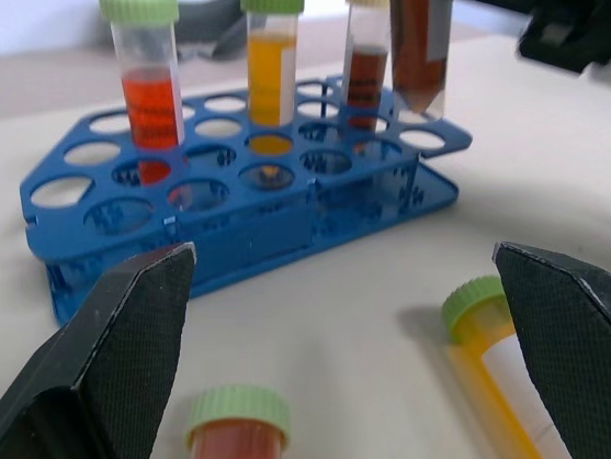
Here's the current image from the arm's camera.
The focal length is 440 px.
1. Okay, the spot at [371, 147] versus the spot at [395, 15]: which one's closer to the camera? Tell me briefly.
Closer: the spot at [395, 15]
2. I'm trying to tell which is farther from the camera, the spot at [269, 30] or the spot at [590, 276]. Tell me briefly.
I think the spot at [269, 30].
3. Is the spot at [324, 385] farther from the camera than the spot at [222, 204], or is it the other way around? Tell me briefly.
The spot at [222, 204] sits farther back.
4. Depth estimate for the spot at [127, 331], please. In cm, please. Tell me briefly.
About 6.9 centimetres.
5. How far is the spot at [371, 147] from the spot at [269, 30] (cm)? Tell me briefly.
The distance is about 8.5 centimetres.
